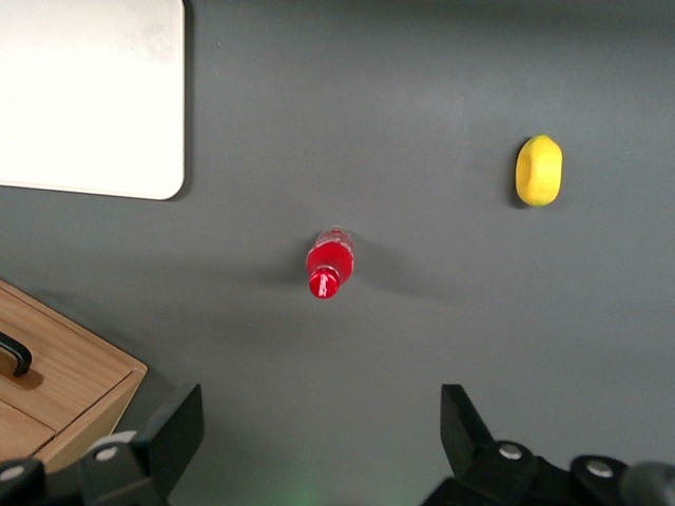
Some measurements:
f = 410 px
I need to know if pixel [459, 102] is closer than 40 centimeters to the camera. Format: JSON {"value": false}
